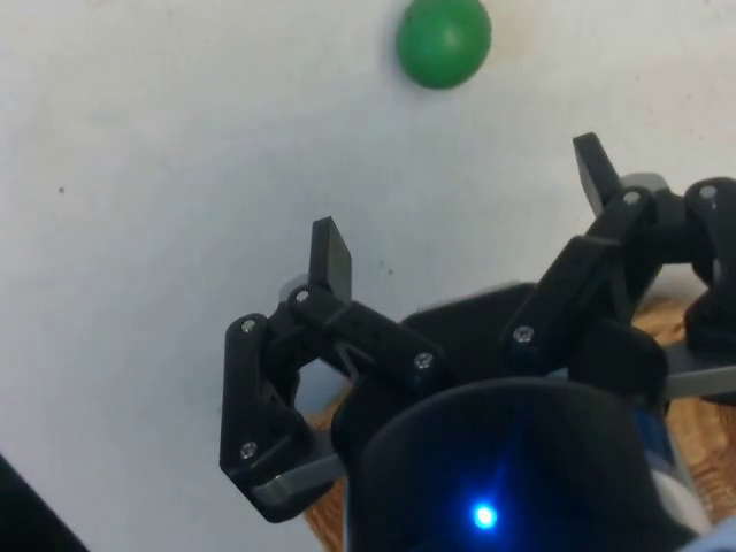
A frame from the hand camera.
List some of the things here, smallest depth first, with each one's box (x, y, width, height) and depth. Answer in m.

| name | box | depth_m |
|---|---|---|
| green ball | [397, 0, 94, 89] | 0.305 |
| brown wicker basket | [305, 301, 431, 251] | 0.470 |

